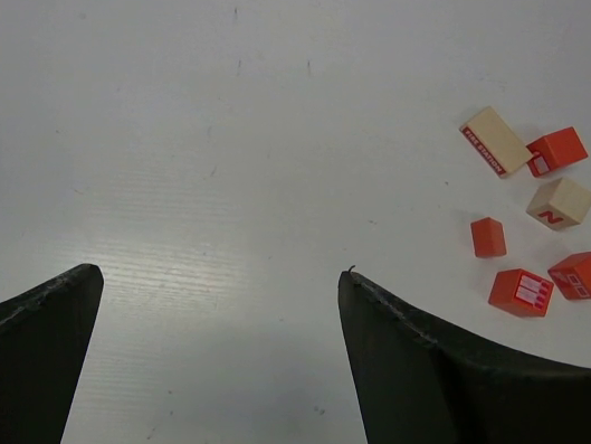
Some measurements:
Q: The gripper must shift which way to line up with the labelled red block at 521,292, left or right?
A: Right, I think.
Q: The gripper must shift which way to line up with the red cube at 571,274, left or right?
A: Right, I think.
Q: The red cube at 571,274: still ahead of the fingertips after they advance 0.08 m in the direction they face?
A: Yes.
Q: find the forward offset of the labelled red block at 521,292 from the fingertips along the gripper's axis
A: Around 3.8 in forward.
